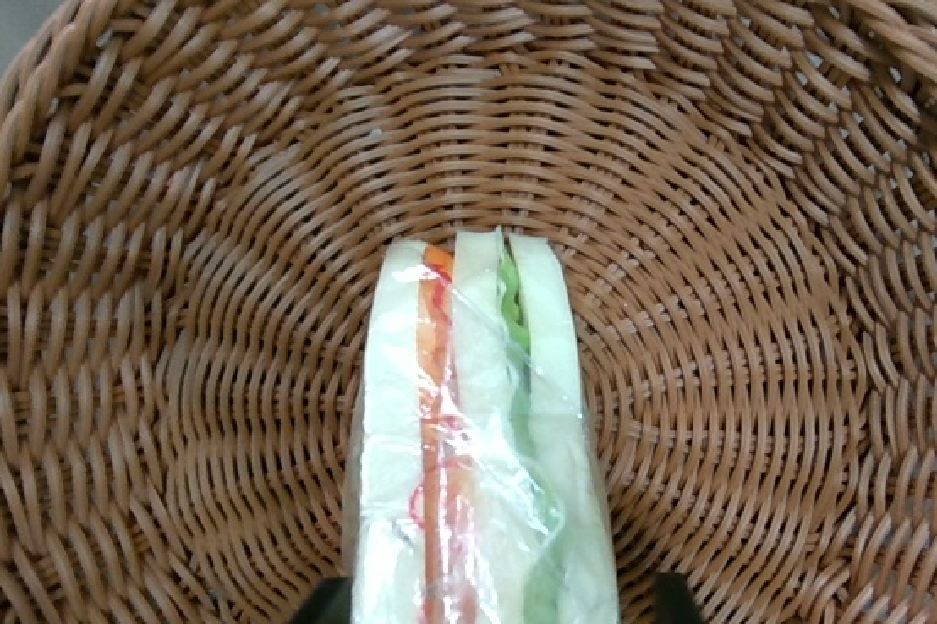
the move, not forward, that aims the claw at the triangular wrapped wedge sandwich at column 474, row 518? Left by 0.1 inches / up by 1.0 inches
